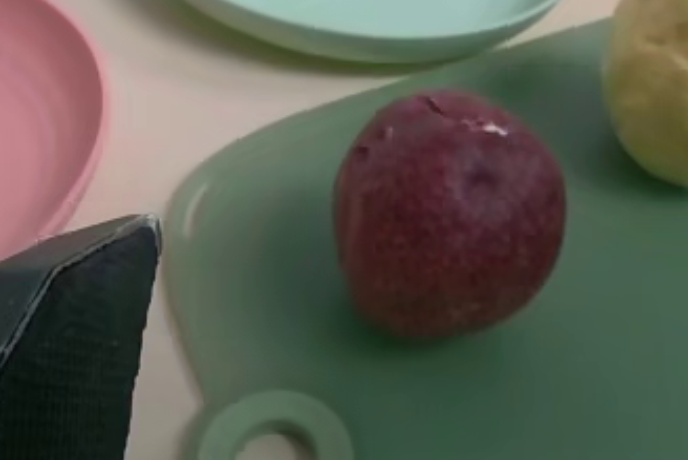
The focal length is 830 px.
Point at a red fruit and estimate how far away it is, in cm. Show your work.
Pixel: (449, 190)
Opposite edges: (420, 94), (479, 328)
Span in the image = sqrt((479 - 420)**2 + (328 - 94)**2) = 241 px
True span ~ 5.6 cm
Depth = focal length * true span / span in the image = 830 * 5.6 / 241 = 19.3 cm
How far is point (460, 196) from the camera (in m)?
0.179
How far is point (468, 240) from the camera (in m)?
0.179
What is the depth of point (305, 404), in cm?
19.5
